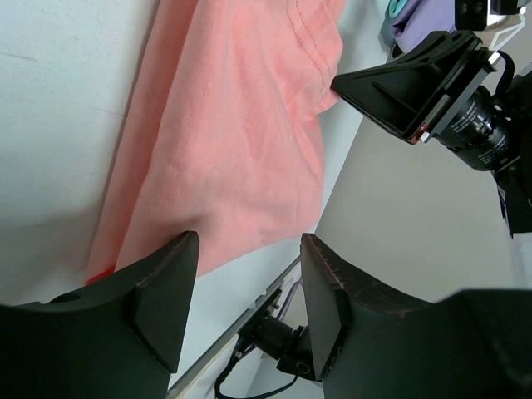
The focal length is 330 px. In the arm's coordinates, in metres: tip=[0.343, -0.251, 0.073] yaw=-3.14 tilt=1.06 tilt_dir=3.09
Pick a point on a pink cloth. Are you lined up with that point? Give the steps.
Pink cloth: pixel (220, 154)
Spot straight below the gripper: (196, 213)
Offset right in the picture ≈ 0.023 m
Offset up in the picture ≈ 0.021 m
Picture right, in the arm's axes = (cos(yaw), sin(yaw)) = (cos(-3.14), sin(-3.14)) = (-1.000, -0.002)
Picture up, in the arm's axes = (-sin(yaw), cos(yaw)) = (0.002, -1.000)
Move = offset right × picture right + offset up × picture up = 0.023 × (-1.000, -0.002) + 0.021 × (0.002, -1.000) = (-0.023, -0.021) m
New position = tip + move = (0.343, -0.251) + (-0.023, -0.021) = (0.320, -0.272) m
Distance to move = √((-0.023)² + (-0.021)²) = 0.031 m
Lined up (within 0.02 m)? 0.031 ≥ 0.02, so no
